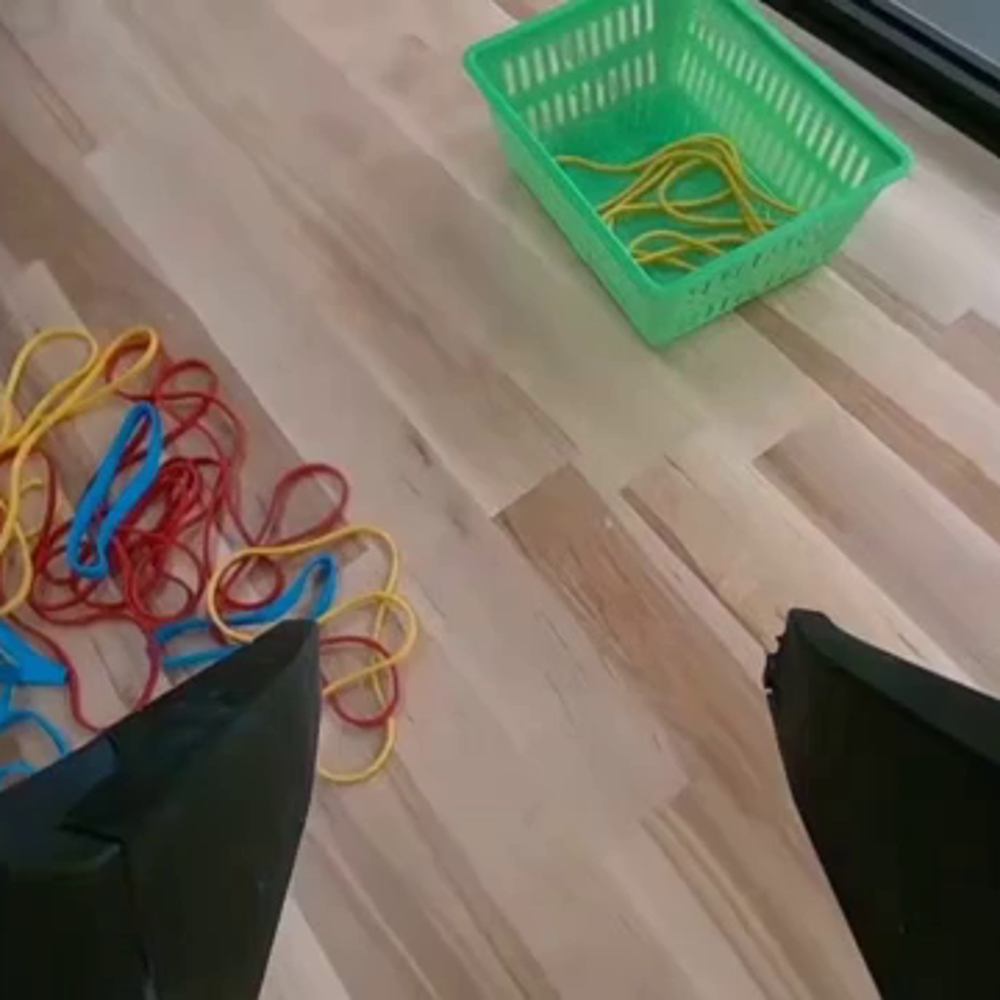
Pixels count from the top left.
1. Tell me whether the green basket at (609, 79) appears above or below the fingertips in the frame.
above
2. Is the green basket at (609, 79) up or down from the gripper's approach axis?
up
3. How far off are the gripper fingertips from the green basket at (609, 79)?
37.2 cm
